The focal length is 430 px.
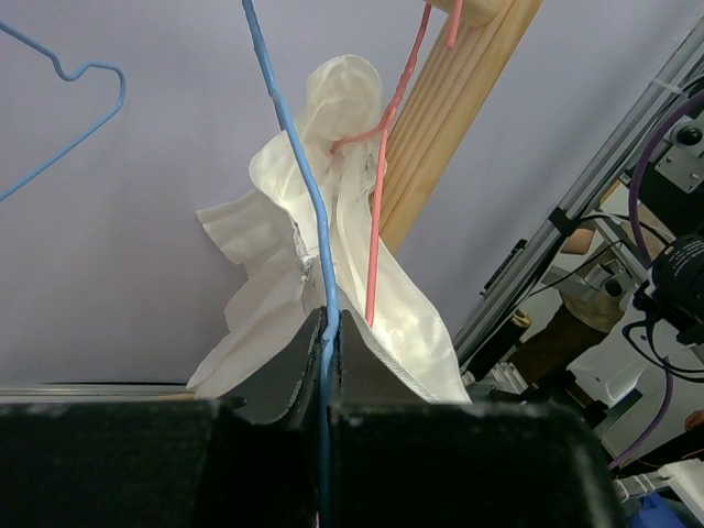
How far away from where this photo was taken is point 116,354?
22.41 inches

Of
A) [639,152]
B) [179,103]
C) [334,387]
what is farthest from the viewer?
[639,152]

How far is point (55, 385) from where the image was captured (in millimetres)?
555

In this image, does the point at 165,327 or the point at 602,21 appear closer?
the point at 602,21

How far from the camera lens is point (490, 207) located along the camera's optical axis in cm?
60.7

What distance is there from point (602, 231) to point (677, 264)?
0.402 meters

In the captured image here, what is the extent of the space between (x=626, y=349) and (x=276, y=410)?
0.515 metres

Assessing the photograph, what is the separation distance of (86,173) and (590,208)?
2.046 ft

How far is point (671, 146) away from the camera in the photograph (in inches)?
23.39

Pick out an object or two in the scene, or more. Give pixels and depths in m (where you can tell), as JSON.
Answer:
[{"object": "pink hanger", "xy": [381, 176]}, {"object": "blue hanger", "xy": [282, 114]}, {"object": "wooden rack", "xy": [462, 99], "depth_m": 0.241}]

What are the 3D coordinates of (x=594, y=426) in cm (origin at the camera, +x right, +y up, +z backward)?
(30.1, -19.4, -52.7)

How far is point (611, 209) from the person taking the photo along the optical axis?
24.88 inches

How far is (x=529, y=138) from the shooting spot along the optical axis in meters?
0.550

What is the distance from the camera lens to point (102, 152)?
409mm

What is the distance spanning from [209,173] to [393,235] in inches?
10.02

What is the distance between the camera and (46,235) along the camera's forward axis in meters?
0.442

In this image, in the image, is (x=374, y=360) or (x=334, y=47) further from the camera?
(x=334, y=47)

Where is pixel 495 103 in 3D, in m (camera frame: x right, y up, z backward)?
(0.171, 0.193, -0.504)
